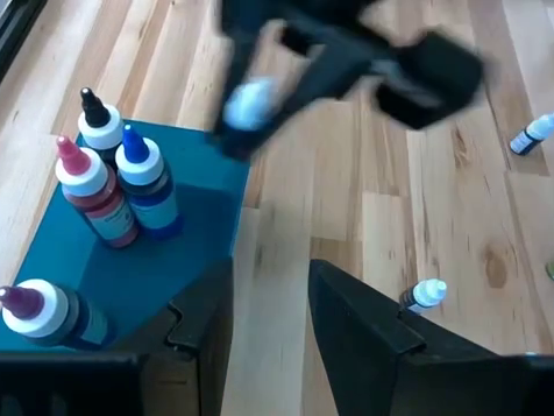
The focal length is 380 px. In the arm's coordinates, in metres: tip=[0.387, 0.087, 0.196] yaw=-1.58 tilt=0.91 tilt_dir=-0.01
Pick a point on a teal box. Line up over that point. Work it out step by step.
Teal box: pixel (130, 249)
Going straight down, the gripper lands at: (258, 379)
Gap right in the picture ≈ -0.100 m
Gap up in the picture ≈ 0.094 m
Picture right, in the arm's axes = (cos(yaw), sin(yaw)) = (cos(-1.58), sin(-1.58)) = (-0.009, -1.000)
Picture up, in the arm's axes = (-sin(yaw), cos(yaw)) = (1.000, -0.009)
Move = gap right × picture right + gap up × picture up = -0.100 × (-0.009, -1.000) + 0.094 × (1.000, -0.009) = (0.095, 0.099) m
New position = tip + move = (0.387, 0.087) + (0.095, 0.099) = (0.482, 0.186) m
Distance to move = √(0.095² + 0.099²) = 0.137 m
Lined up already (within 0.02 m)? 0.137 ≥ 0.02, so no
